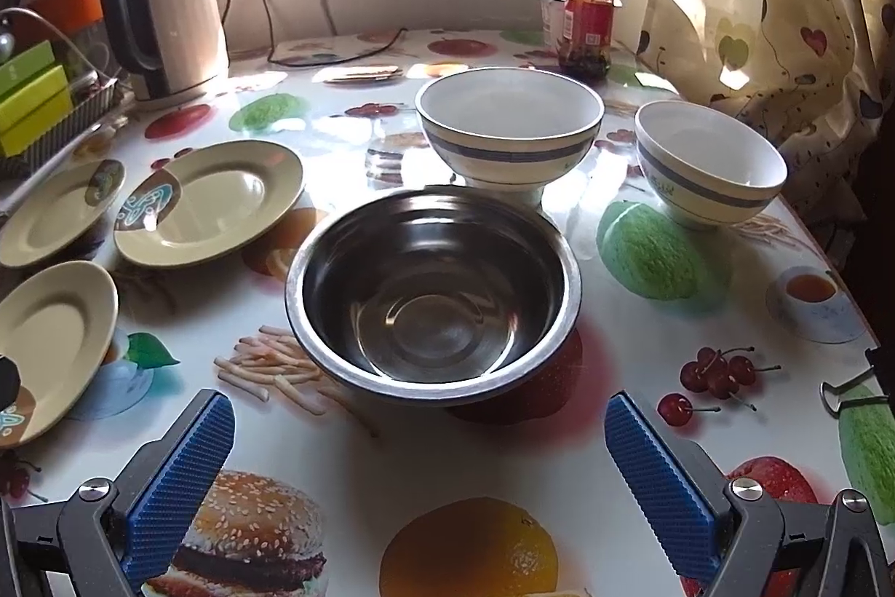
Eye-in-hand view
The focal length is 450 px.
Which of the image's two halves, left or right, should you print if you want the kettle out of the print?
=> right
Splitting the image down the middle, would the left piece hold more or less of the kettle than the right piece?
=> more
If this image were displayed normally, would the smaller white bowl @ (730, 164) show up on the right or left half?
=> right
